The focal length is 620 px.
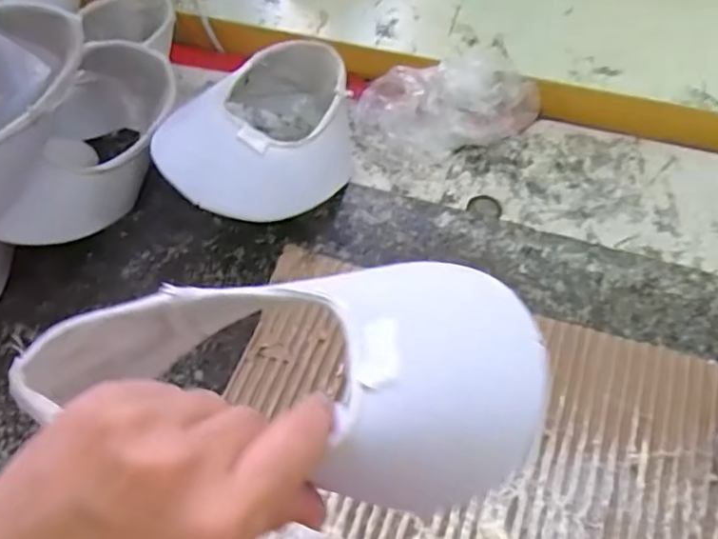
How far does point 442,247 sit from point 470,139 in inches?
4.41

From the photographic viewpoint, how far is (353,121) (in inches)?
19.72

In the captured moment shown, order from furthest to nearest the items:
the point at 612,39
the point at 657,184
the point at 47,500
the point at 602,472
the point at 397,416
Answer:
1. the point at 612,39
2. the point at 657,184
3. the point at 602,472
4. the point at 397,416
5. the point at 47,500

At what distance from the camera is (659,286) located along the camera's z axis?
37.9 cm

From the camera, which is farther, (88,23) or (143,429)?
(88,23)

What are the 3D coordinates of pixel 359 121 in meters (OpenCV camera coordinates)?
(0.001, -0.121, 0.502)

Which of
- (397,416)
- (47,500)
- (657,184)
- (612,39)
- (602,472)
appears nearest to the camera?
(47,500)

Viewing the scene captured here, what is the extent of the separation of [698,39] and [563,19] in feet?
0.349

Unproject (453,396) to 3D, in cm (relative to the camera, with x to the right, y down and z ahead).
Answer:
(3.2, 4.4, 21.3)

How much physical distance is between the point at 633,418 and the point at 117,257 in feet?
1.109

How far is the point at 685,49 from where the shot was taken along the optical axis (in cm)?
49.9

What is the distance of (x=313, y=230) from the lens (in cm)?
42.2

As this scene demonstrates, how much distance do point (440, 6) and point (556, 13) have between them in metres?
0.101

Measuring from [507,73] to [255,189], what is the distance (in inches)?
8.96

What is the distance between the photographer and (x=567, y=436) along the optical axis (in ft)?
1.081

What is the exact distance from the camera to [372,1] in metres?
0.565

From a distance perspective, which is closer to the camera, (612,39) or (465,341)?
(465,341)

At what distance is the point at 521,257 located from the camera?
39.8 centimetres

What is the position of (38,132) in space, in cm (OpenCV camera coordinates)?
(-20.3, -8.6, 38.5)

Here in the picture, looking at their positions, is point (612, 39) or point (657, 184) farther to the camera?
point (612, 39)

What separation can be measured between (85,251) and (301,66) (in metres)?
0.216

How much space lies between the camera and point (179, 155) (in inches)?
15.41

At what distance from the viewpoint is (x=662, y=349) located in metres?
0.350
